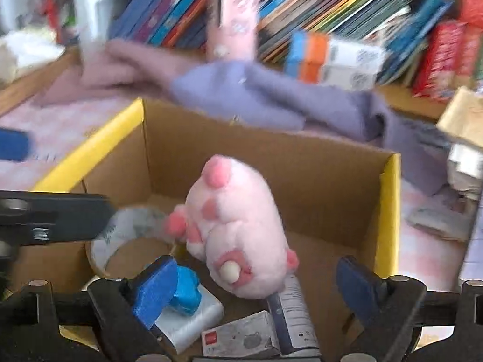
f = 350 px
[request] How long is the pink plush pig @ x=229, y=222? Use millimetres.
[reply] Around 97 millimetres, longest side.
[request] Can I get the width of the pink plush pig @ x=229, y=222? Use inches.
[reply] About 2.7 inches, judging by the image.
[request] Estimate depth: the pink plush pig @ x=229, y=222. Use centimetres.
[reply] Close to 23.9 centimetres.
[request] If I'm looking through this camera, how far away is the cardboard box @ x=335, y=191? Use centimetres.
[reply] It's 29.9 centimetres away.
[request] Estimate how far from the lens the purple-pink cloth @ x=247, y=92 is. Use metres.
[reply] I'd say 0.488 metres.
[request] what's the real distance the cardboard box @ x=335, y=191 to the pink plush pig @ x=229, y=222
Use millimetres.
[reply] Best guess: 108 millimetres.
